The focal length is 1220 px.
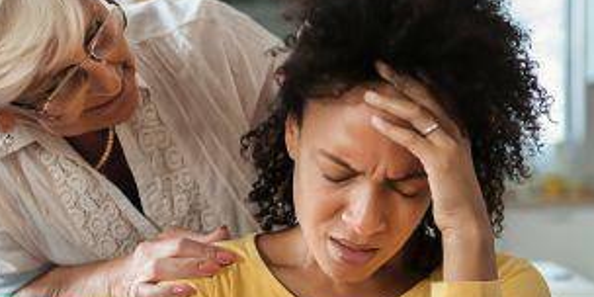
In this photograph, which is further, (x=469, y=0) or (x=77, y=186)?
(x=77, y=186)

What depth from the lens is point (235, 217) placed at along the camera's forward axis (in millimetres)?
1734

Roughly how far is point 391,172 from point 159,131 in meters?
0.61

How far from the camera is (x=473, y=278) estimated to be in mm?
1169

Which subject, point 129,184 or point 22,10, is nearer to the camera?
point 22,10

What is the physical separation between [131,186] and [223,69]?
21 cm

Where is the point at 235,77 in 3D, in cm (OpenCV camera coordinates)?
(-9, -10, 177)

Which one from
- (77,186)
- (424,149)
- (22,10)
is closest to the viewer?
(424,149)

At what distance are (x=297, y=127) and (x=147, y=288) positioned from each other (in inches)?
9.1

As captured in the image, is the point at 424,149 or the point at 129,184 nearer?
the point at 424,149

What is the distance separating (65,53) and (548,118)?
0.56 m

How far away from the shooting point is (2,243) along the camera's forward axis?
1.70 meters

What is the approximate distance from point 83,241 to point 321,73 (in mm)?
631

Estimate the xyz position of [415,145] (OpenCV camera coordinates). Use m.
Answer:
(0.11, 0.00, 1.16)

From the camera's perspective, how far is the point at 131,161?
1.69 metres

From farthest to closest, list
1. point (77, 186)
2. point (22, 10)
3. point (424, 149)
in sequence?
point (77, 186) > point (22, 10) > point (424, 149)

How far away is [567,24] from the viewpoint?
7.32m

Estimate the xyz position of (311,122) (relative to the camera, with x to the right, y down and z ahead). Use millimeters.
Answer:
(15, -27, 1244)

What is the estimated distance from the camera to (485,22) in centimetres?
122

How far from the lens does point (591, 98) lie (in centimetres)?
708

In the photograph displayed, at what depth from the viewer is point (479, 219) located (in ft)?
3.86

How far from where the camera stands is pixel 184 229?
1.71 metres

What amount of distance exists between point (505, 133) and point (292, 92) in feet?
0.74
